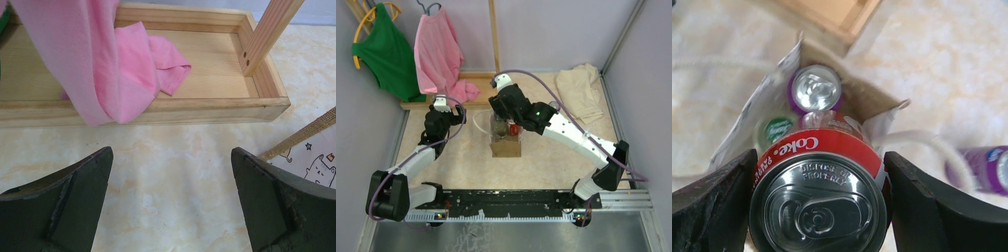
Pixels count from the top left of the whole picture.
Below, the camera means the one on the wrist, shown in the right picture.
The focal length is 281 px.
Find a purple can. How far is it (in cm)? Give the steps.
Pixel: (815, 89)
Opposite edges: (788, 92), (840, 84)
Span in pixels = √((840 - 788)² + (92 - 84)²) = 53 px
Actual span ≈ 6.1 cm
Depth = focal length · actual span / span in pixels = 281 · 6.1 / 53 = 32.3 cm
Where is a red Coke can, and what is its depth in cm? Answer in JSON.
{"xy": [815, 205], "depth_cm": 10.4}
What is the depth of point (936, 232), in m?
0.074
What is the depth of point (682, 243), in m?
0.064
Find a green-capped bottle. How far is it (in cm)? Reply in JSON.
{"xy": [775, 130], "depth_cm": 25.7}
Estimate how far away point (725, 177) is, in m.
0.098
